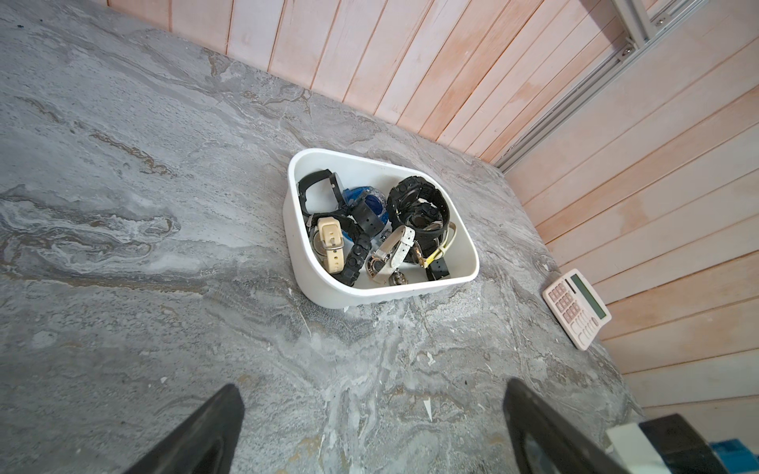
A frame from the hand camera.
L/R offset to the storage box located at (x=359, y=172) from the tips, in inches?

left: 0.6 in

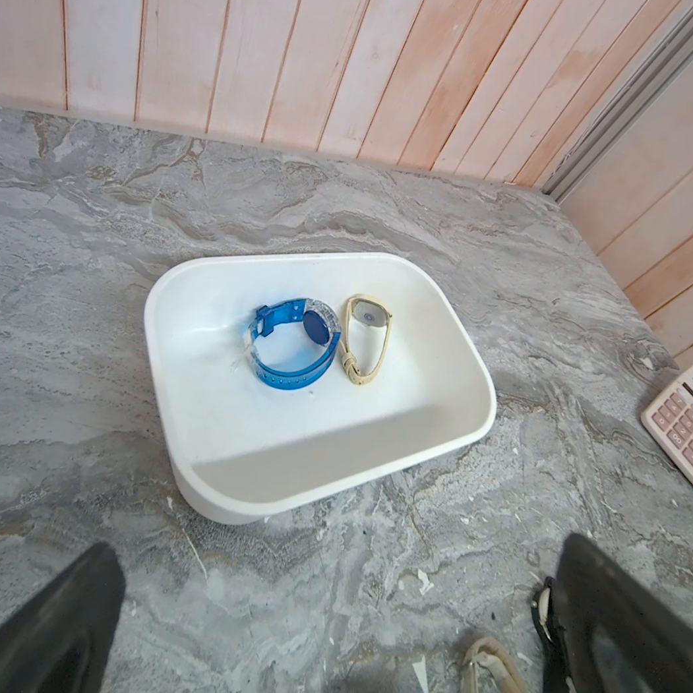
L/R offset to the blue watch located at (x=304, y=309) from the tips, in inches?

left: 1.1 in

